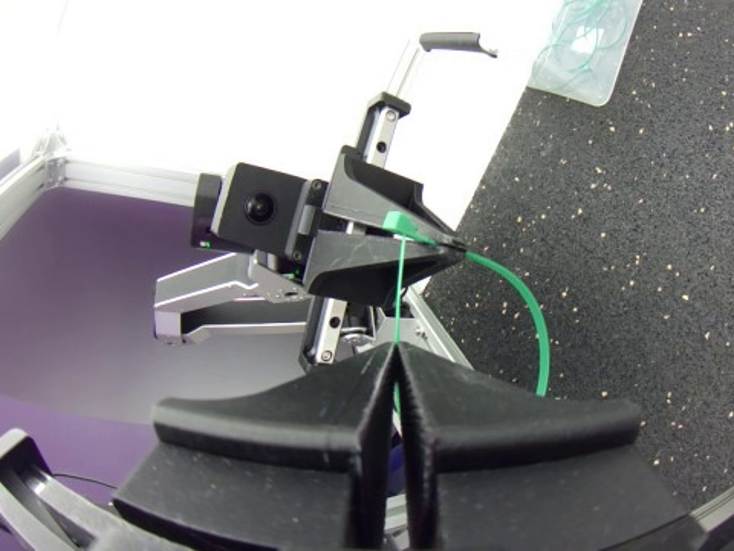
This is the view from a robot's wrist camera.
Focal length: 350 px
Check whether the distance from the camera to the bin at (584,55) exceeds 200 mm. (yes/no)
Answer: yes
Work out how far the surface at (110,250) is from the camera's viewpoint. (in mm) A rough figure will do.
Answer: 1548 mm
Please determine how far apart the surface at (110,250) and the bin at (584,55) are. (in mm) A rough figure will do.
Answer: 2109 mm
